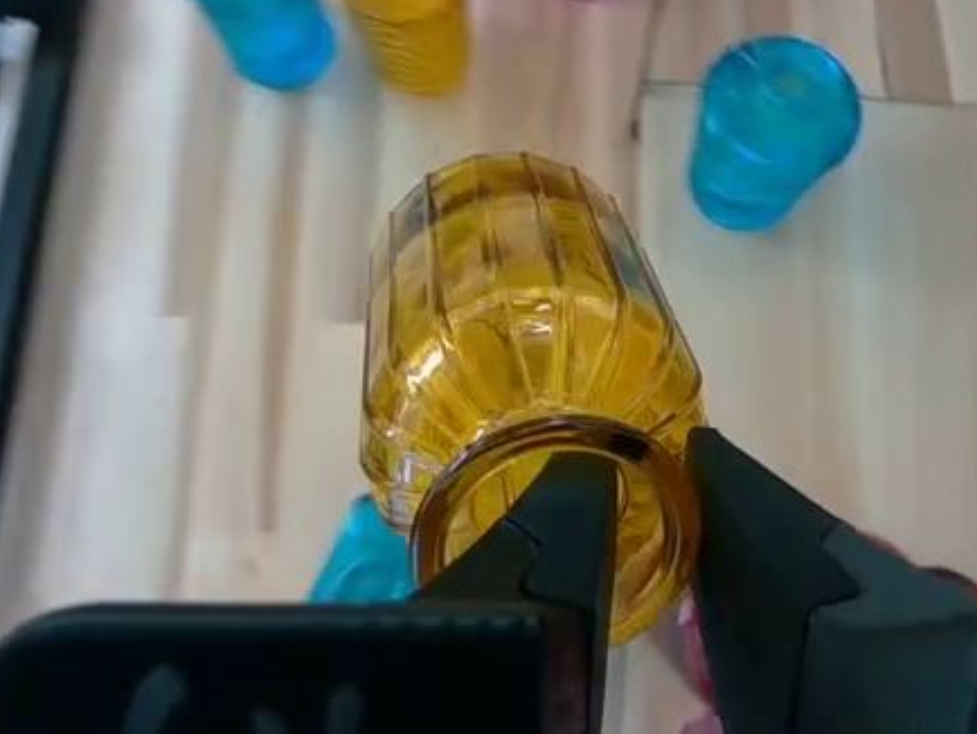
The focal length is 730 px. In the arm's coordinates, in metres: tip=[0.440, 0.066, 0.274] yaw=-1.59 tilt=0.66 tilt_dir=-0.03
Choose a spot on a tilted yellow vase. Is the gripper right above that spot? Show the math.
Tilted yellow vase: pixel (518, 374)
Where the gripper would land: (657, 462)
Offset right in the image ~ -0.020 m
Offset up in the image ~ 0.011 m
Image right, in the arm's axes = (cos(yaw), sin(yaw)) = (cos(-1.59), sin(-1.59)) = (-0.019, -1.000)
Image up, in the arm's axes = (-sin(yaw), cos(yaw)) = (1.000, -0.019)
Move = offset right * image right + offset up * image up = -0.020 * (-0.019, -1.000) + 0.011 * (1.000, -0.019) = (0.011, 0.020) m
New position = tip + move = (0.440, 0.066) + (0.011, 0.020) = (0.451, 0.086) m
Distance to move = sqrt(0.011**2 + 0.020**2) = 0.023 m
Lined up (within 0.02 m)? 0.023 >= 0.02, so no
